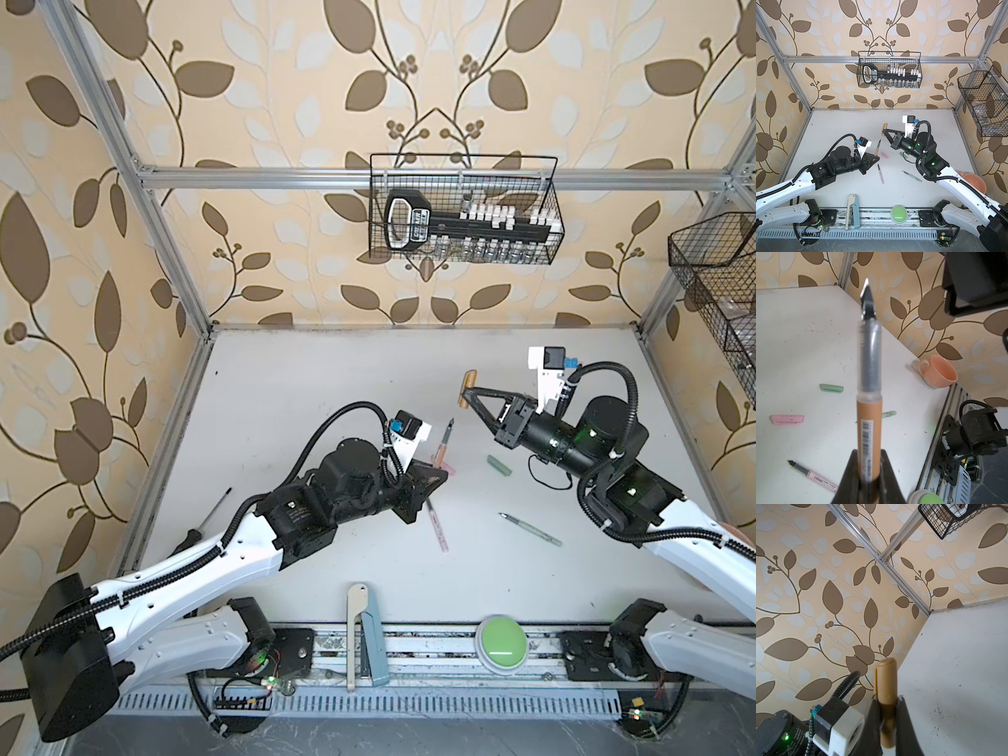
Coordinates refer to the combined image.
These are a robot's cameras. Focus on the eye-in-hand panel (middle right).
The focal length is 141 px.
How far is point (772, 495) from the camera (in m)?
0.22
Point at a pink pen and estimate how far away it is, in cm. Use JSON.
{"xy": [811, 475], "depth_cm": 25.1}
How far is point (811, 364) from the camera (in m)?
0.39
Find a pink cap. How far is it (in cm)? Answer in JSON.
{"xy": [787, 420], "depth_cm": 28.2}
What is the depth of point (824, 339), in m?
0.46
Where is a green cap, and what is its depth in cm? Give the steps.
Location: (831, 388)
Edge pixels: (820, 387), (843, 390)
Size in pixels = √((843 - 820)² + (390 - 387)²) = 23 px
Physical size ≈ 5.9 cm
Depth = focal length × physical size / size in pixels = 141 × 5.9 / 23 = 36.2 cm
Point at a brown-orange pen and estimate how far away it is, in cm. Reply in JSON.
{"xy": [868, 422], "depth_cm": 6.3}
